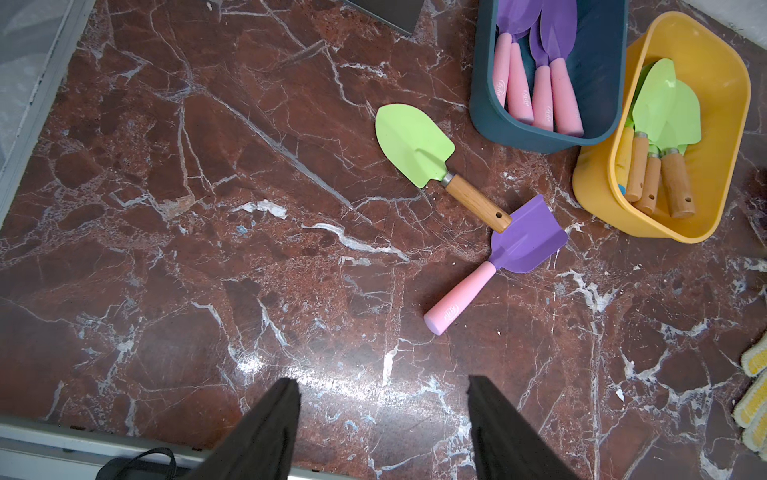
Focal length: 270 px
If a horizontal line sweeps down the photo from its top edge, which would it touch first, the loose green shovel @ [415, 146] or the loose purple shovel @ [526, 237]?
the loose green shovel
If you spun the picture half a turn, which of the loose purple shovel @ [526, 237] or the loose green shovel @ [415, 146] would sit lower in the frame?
the loose green shovel
